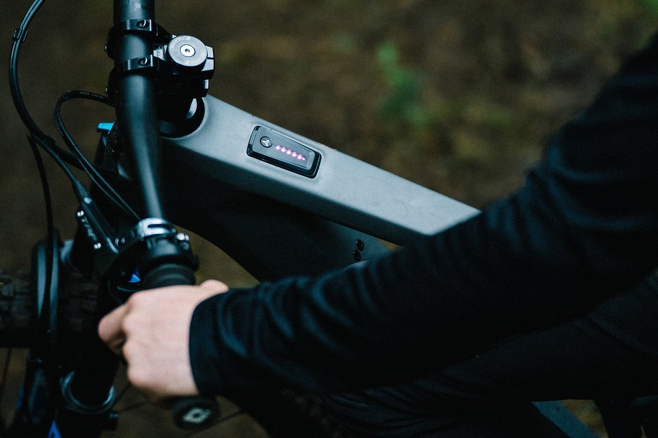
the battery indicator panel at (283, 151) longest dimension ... 0.074 m
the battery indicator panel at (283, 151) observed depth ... 0.962 m
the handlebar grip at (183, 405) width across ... 0.029 m
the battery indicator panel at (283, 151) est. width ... 0.030 m
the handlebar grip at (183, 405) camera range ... 0.671 m
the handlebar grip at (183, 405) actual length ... 0.122 m
